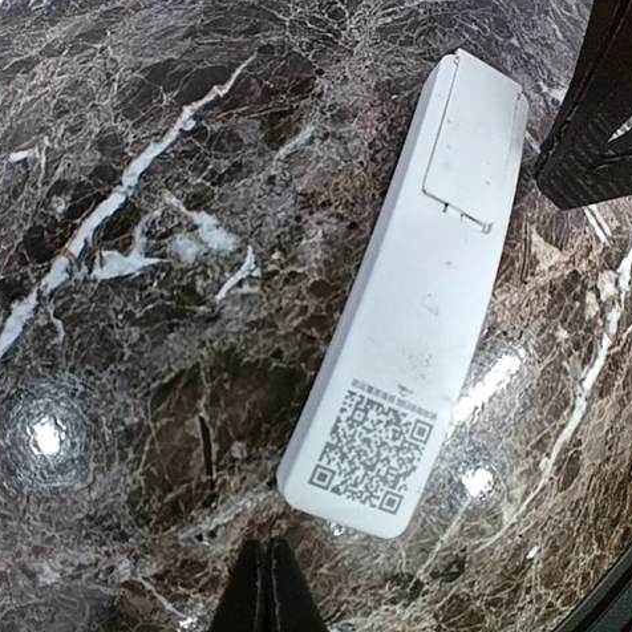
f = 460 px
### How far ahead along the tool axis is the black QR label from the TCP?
22 mm

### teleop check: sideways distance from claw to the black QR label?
27 mm to the right

